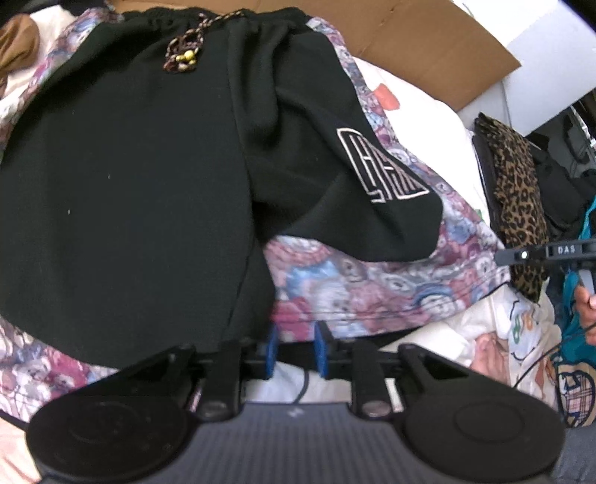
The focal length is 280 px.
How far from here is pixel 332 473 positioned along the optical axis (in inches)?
1.56

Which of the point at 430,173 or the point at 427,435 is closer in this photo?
the point at 427,435

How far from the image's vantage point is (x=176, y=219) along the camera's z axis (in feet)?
0.513

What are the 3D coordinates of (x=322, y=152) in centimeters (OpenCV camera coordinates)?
(1.7, -8.8, 20.9)

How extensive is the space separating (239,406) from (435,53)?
54.8 centimetres

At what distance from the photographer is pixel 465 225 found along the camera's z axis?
0.773 ft

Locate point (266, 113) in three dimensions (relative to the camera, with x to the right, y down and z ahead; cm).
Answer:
(-2.8, -11.7, 19.3)

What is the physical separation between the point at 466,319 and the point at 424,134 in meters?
0.235

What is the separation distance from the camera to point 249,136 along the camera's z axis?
0.185 m

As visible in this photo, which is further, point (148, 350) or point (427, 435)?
point (148, 350)

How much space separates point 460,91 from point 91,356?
0.661m

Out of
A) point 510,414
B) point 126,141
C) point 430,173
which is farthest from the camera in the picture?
point 430,173

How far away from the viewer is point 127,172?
154 mm

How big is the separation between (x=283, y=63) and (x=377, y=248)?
208mm

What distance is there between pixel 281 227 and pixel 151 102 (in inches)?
6.11

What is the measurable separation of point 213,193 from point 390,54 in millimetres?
426

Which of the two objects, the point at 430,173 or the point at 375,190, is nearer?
the point at 375,190

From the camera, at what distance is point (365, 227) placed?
0.653 feet

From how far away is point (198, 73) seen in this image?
0.195m

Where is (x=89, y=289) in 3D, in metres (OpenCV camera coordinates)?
(-0.124, 0.016, 0.126)

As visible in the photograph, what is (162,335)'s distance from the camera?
0.446 ft

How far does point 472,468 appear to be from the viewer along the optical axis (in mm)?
34

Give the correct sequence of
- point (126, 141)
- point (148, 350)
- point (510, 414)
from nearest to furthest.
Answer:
1. point (510, 414)
2. point (148, 350)
3. point (126, 141)
